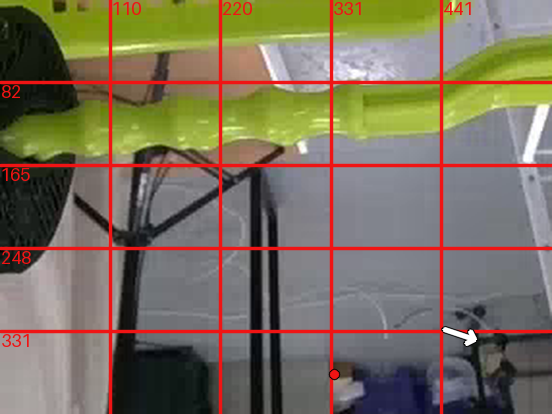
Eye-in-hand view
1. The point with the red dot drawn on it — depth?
3.89 meters
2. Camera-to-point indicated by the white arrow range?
3.30 meters
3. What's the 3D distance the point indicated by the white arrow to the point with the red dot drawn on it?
0.86 meters
